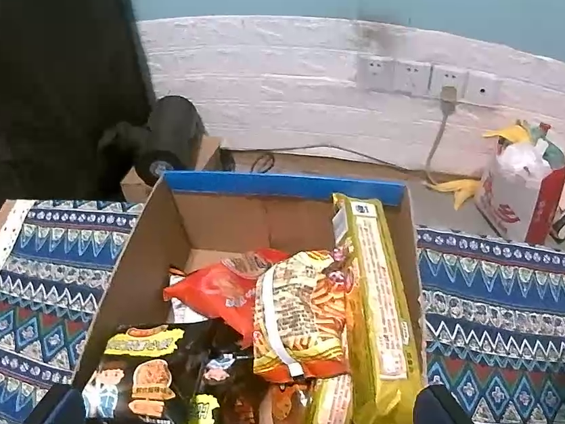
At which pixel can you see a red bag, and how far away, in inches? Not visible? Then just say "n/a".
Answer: (216, 287), 11.8 inches
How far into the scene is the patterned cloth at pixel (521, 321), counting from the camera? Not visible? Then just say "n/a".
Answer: The patterned cloth at pixel (521, 321) sits about 14.2 inches away.
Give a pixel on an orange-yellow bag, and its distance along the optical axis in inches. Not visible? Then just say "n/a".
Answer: (304, 321), 9.7 inches
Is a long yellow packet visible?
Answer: yes
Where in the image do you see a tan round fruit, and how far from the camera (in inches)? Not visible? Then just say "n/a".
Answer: n/a
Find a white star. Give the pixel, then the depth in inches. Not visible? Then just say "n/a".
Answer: n/a
